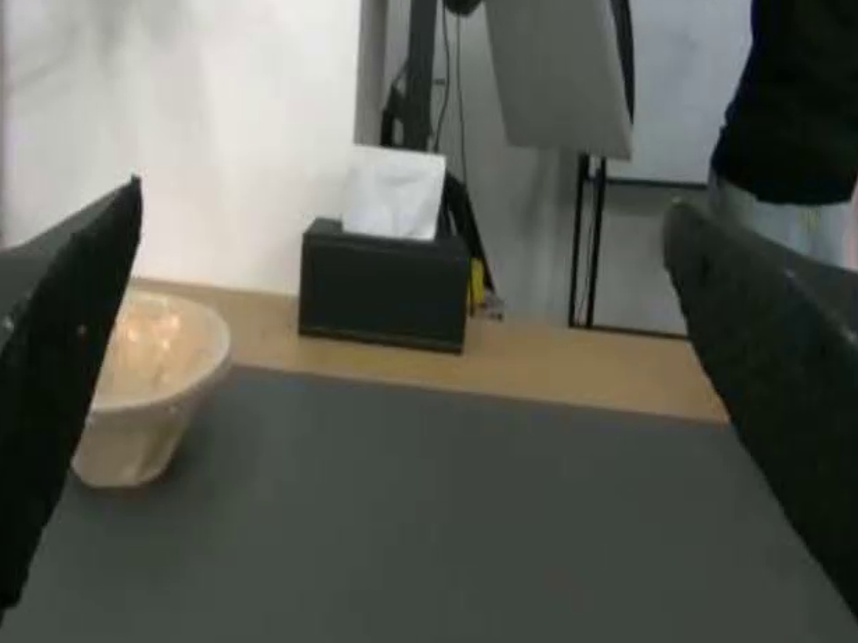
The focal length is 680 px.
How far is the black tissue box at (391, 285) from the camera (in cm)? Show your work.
Actual size ≈ 19.3 cm
Edge pixels: (301, 275), (466, 295)
Apparent size = √((466 - 301)² + (295 - 275)²) = 166 px
Distance from the camera = focal length × actual size / apparent size = 680 × 19.3 / 166 = 79.1 cm
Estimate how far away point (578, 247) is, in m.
2.813
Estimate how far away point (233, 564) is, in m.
0.410
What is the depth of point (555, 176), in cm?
301.5
